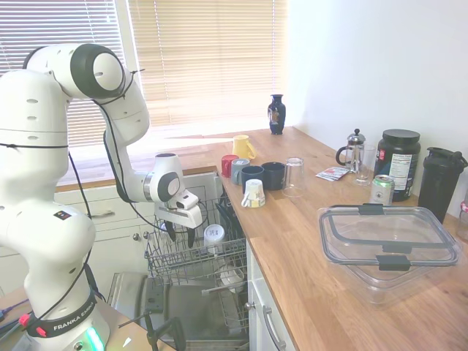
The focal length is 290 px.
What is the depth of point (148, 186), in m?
0.842
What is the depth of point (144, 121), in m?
0.727
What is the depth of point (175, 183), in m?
0.886
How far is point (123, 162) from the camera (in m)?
0.839
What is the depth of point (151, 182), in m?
0.842
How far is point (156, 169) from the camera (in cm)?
87.6
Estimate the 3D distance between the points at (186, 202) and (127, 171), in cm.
20.6
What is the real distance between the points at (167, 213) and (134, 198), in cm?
17.6
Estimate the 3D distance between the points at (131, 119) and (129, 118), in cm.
0.4
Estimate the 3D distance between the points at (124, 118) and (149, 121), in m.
0.071
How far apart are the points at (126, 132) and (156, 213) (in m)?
0.421
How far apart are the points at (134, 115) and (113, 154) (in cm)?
16.1
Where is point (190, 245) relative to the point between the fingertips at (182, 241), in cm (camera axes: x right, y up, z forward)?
3.5, -0.5, -3.6
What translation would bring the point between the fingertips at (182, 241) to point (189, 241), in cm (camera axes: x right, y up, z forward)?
3.1, 0.9, -4.1
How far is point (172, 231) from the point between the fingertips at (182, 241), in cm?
5.2
